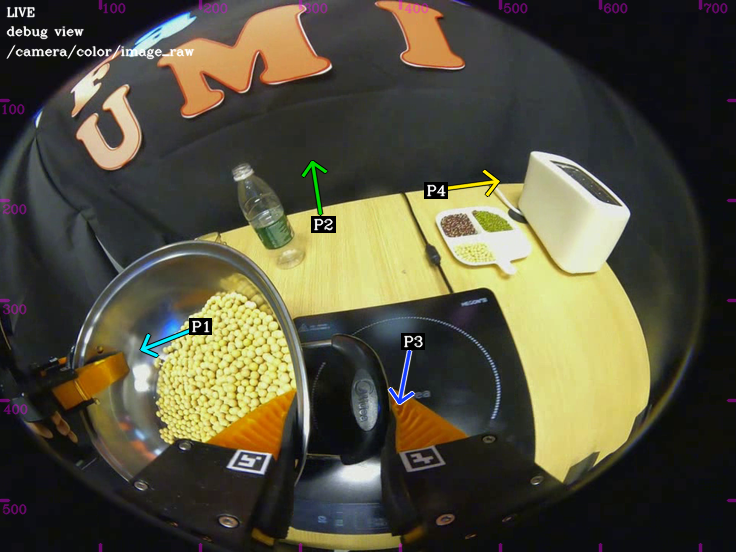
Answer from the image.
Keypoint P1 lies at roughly one hundred fifty-seven millimetres from the camera.
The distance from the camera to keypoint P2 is four hundred eighty-two millimetres.
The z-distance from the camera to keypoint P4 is five hundred thirty-one millimetres.
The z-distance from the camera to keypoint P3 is one hundred eleven millimetres.
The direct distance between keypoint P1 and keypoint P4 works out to seven hundred seventy-seven millimetres.
